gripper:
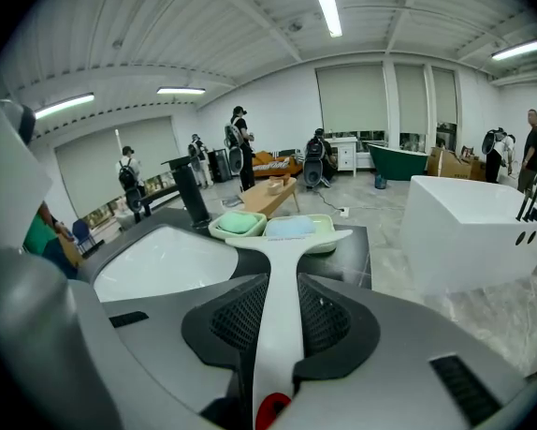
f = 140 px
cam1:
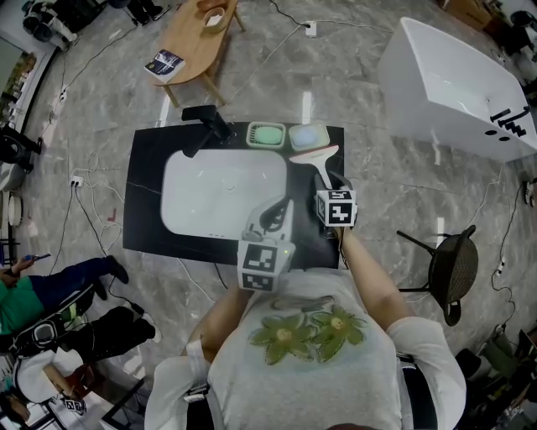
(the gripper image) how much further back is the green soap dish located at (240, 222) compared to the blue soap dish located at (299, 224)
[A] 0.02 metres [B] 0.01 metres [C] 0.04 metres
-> C
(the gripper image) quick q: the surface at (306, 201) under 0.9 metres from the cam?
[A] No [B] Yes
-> A
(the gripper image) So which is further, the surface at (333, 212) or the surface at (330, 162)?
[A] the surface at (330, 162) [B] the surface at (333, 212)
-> A
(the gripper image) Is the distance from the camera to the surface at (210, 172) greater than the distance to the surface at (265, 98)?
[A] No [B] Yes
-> B
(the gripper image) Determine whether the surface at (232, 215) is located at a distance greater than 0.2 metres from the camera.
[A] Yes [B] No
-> A
